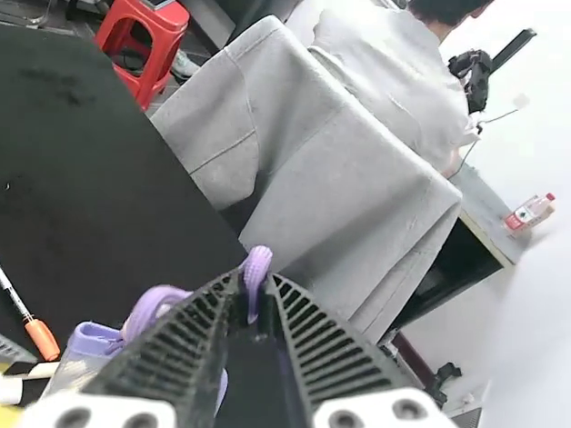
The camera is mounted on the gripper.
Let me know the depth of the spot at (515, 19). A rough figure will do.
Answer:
1.70 m.
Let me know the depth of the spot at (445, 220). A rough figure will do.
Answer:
0.72 m.
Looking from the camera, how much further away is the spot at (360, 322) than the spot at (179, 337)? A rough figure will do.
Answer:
0.72 m.
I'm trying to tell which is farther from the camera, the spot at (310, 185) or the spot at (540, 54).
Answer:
The spot at (540, 54).
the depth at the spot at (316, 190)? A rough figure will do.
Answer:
0.72 m.
